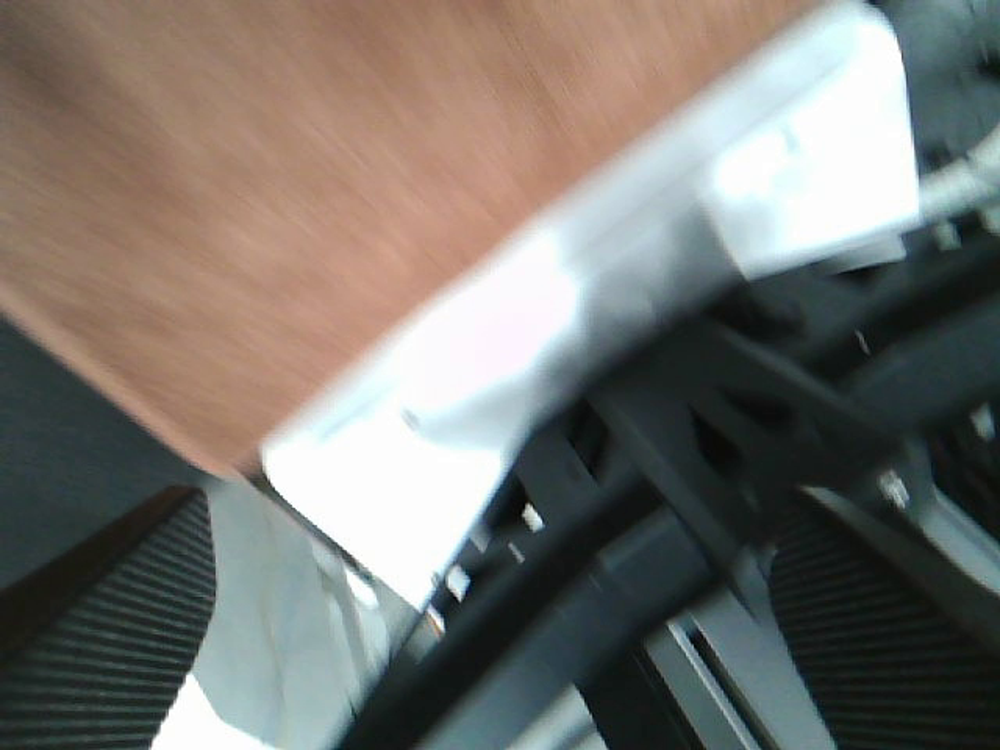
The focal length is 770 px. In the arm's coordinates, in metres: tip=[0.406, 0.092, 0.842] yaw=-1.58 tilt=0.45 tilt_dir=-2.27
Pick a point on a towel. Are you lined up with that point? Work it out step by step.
Towel: at (311, 186)
Going straight down, the gripper lands at: (354, 235)
Error right in the picture: about -0.009 m
Error up in the picture: about 0.015 m
Picture right, in the arm's axes = (cos(yaw), sin(yaw)) = (cos(-1.58), sin(-1.58)) = (-0.009, -1.000)
Picture up, in the arm's axes = (-sin(yaw), cos(yaw)) = (1.000, -0.009)
Move = error right * picture right + error up * picture up = -0.009 * (-0.009, -1.000) + 0.015 * (1.000, -0.009) = (0.015, 0.009) m
New position = tip + move = (0.406, 0.092) + (0.015, 0.009) = (0.421, 0.101) m
Length of the move = sqrt(0.015^2 + 0.009^2) = 0.017 m
Lined up (within 0.02 m)? 0.017 < 0.02, so yes
